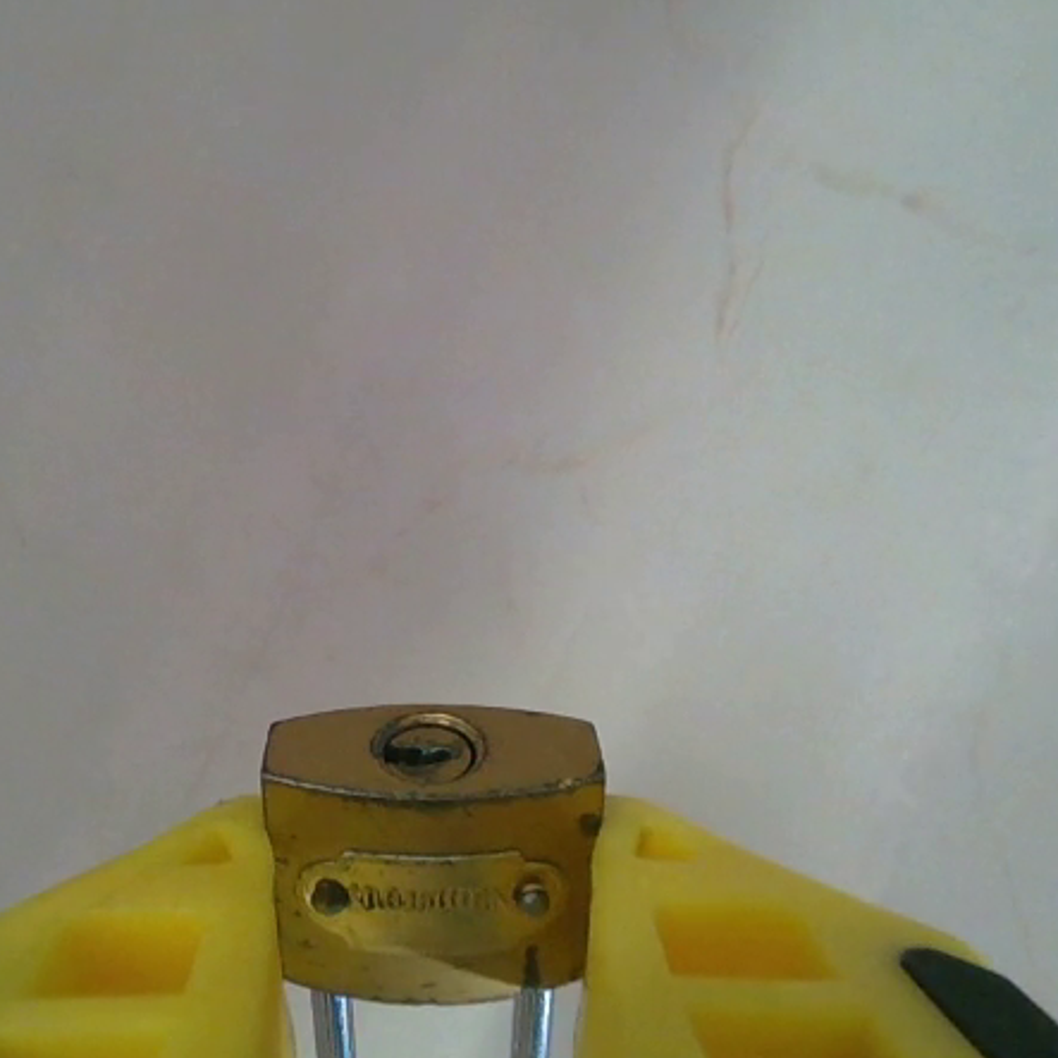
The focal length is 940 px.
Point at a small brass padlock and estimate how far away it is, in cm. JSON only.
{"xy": [433, 832], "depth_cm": 7.7}
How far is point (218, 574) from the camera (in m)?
0.177
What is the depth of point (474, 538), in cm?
17.5
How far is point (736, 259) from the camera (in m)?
0.176
